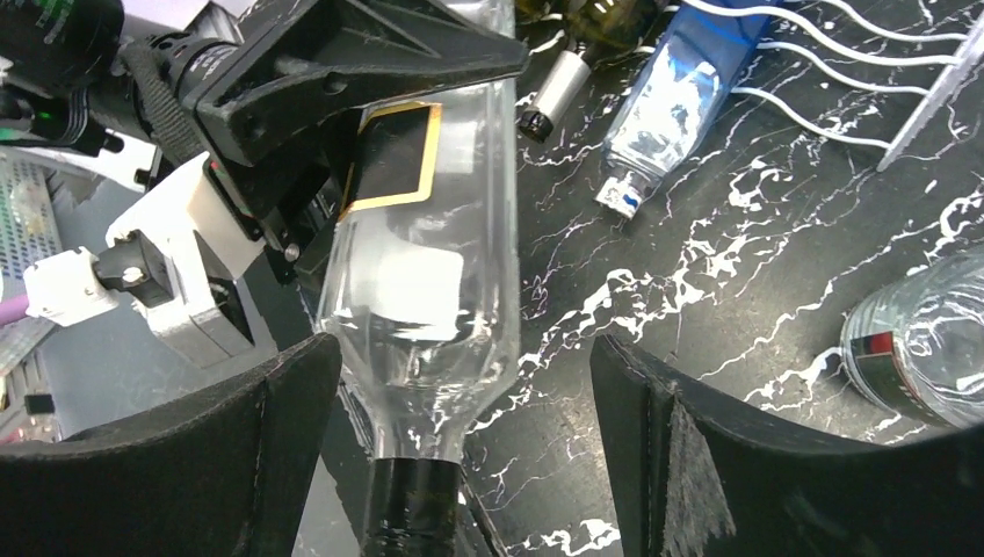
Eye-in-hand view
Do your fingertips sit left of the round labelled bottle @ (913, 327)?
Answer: Yep.
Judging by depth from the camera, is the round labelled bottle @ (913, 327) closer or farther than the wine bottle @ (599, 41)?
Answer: closer
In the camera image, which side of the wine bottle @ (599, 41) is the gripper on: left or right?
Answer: left
